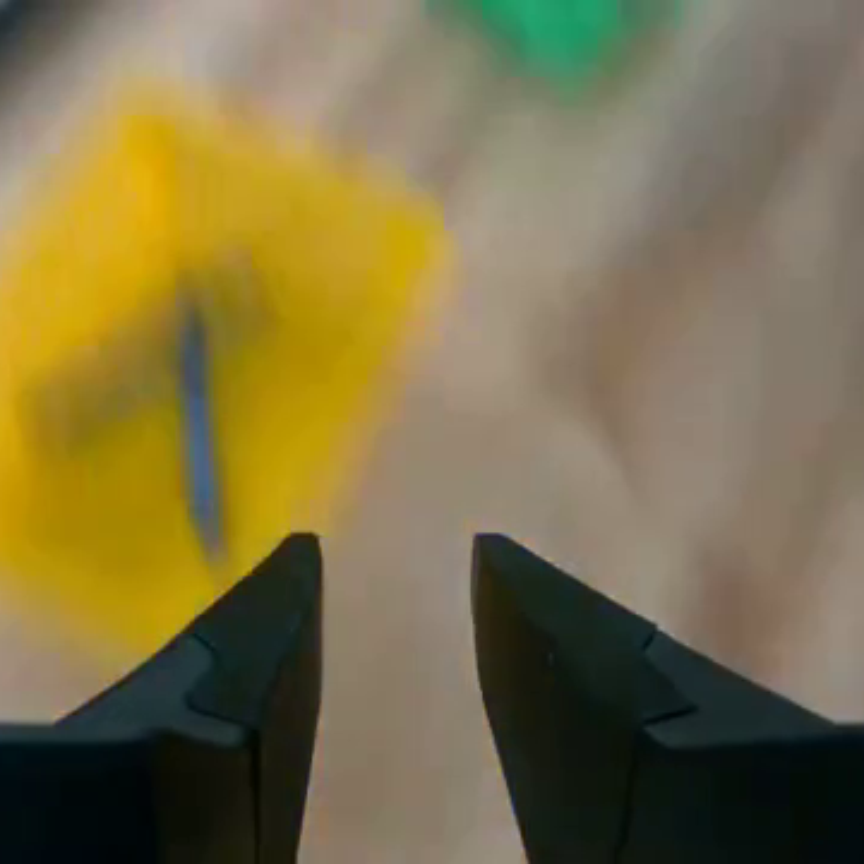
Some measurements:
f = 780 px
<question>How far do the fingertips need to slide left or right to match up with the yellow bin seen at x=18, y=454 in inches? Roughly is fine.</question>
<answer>left by 4</answer>
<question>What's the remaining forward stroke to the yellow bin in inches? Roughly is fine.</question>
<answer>5</answer>
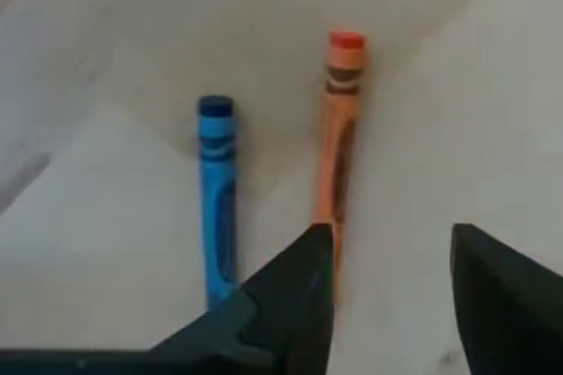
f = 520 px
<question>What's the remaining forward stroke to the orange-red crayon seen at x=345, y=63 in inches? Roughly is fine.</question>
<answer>1</answer>
